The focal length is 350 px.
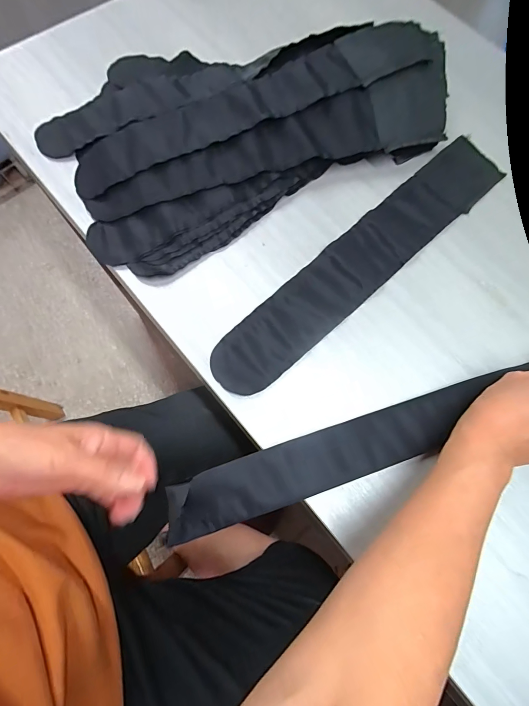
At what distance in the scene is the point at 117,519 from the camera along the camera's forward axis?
1.041ft

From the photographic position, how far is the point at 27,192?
4.071 ft

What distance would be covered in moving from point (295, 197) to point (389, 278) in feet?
0.466

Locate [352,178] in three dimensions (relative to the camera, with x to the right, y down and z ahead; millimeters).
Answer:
(103, -205, 407)

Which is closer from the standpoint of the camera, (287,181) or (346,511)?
(346,511)

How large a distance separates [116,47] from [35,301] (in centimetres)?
91.4

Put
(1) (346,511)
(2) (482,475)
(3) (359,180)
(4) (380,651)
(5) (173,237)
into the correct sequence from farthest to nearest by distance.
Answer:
1. (3) (359,180)
2. (5) (173,237)
3. (1) (346,511)
4. (2) (482,475)
5. (4) (380,651)

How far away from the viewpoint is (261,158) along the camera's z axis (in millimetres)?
373

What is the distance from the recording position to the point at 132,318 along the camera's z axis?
1.092 meters

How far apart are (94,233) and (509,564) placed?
50.2 cm

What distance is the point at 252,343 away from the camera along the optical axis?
1.118 feet

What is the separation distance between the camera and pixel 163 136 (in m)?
0.382

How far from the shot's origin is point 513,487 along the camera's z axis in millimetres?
313

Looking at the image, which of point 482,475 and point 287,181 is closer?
point 482,475

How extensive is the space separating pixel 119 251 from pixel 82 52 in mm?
300

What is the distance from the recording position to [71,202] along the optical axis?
0.382 meters

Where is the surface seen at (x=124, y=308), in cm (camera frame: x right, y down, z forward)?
(-44.1, -13.9, 109.5)

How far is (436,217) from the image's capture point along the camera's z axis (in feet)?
1.296

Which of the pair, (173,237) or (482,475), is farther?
(173,237)

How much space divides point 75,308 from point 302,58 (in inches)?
38.83

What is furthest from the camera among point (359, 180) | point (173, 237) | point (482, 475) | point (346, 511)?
point (359, 180)

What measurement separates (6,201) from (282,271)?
1.327m

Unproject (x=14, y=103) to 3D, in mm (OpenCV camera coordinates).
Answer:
(-307, -307, 427)
